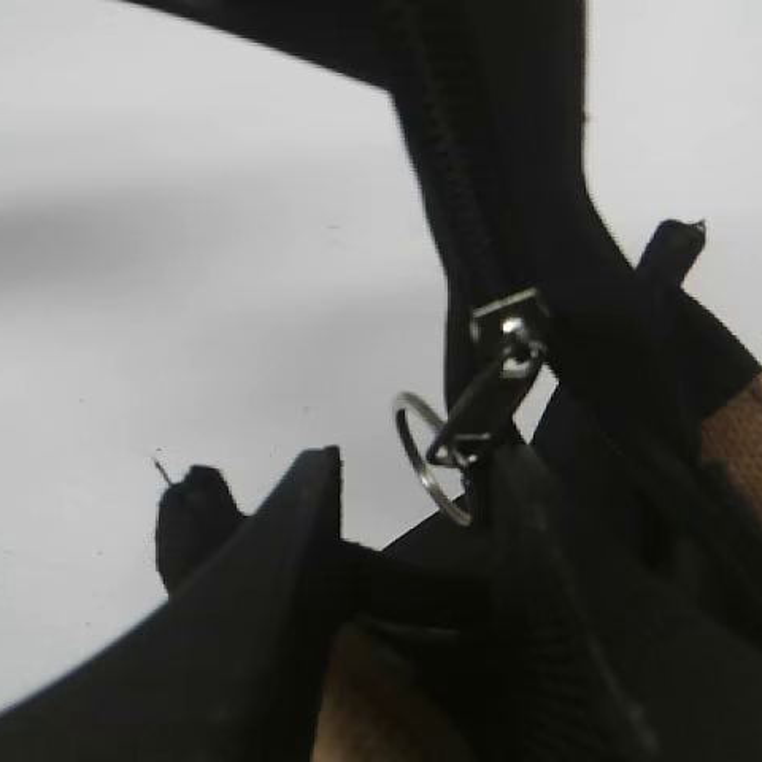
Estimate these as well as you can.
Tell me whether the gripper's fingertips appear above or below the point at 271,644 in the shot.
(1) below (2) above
2
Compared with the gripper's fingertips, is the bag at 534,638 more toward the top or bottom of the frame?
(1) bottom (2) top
1
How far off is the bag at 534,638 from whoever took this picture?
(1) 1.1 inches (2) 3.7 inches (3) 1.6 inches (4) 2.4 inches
2
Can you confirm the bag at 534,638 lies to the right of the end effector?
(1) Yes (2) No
1
